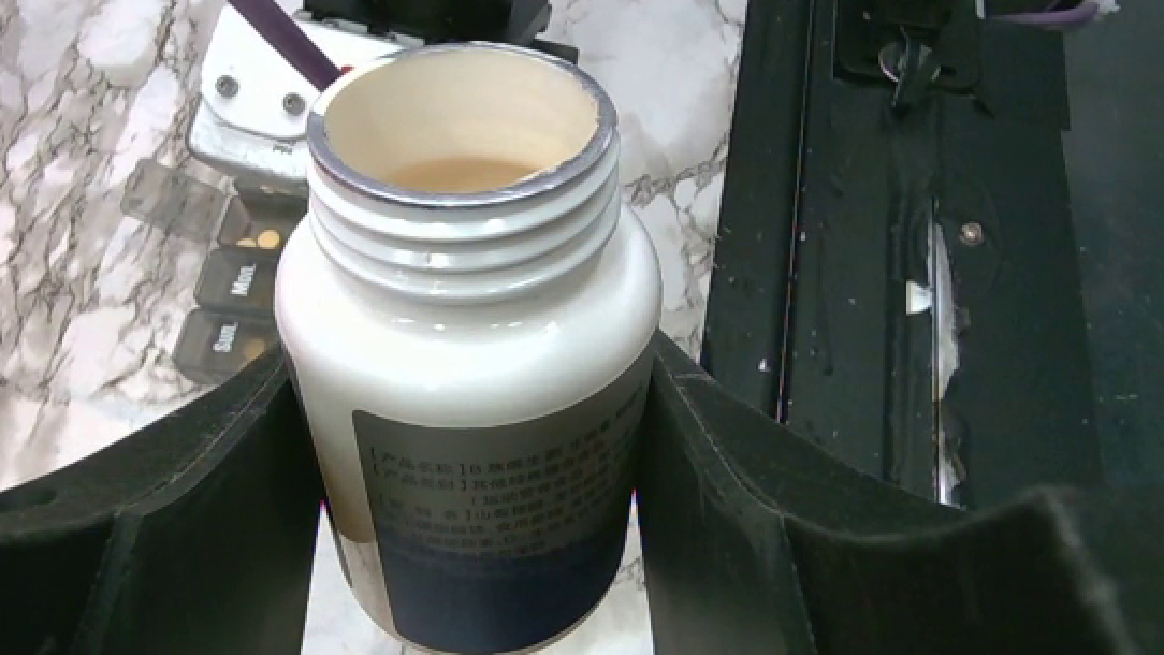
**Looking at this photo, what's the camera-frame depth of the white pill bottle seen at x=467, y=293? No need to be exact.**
The estimated depth of the white pill bottle seen at x=467, y=293 from the camera is 9 cm.

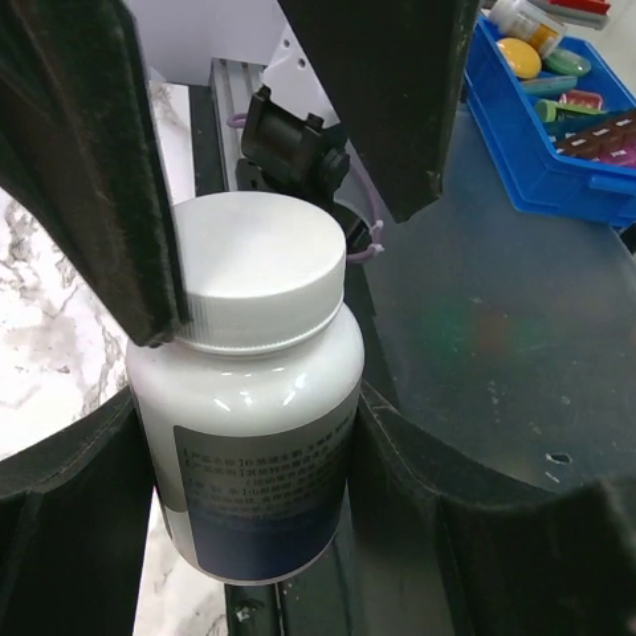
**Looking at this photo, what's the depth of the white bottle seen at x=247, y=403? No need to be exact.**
The estimated depth of the white bottle seen at x=247, y=403 from the camera is 9 cm.

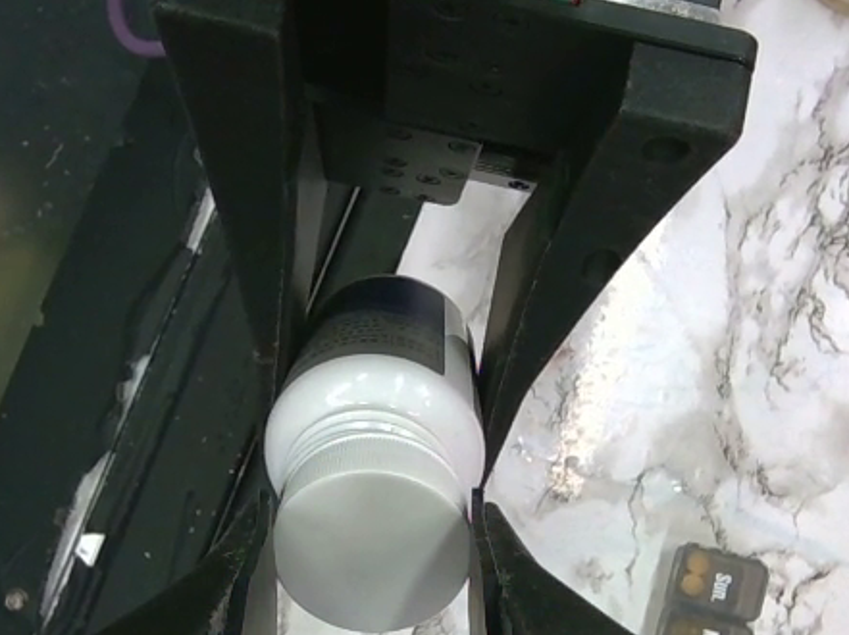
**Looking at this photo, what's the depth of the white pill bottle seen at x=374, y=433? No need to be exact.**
The estimated depth of the white pill bottle seen at x=374, y=433 from the camera is 15 cm.

